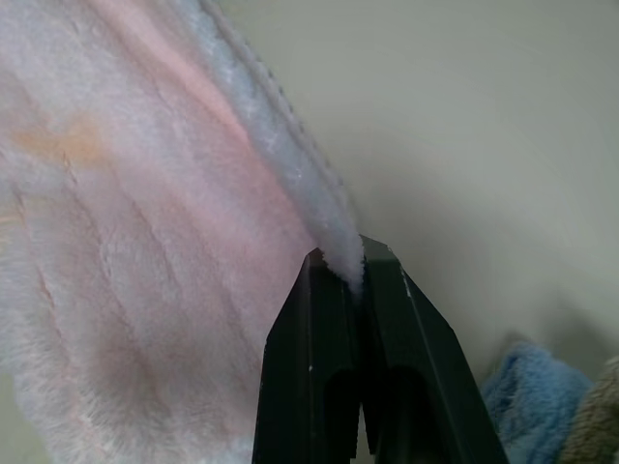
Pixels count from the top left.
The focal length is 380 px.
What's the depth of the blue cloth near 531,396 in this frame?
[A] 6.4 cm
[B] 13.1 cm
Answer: [B] 13.1 cm
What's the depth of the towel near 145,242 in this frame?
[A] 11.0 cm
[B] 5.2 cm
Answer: [A] 11.0 cm
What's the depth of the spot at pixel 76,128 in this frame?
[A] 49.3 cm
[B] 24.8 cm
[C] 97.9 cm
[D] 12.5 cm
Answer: [D] 12.5 cm
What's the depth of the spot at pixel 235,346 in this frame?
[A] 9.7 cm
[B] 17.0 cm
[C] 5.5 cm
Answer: [A] 9.7 cm
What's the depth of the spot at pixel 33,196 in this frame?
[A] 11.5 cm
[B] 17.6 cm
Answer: [A] 11.5 cm
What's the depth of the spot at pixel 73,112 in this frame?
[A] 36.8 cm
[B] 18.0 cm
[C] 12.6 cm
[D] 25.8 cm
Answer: [C] 12.6 cm
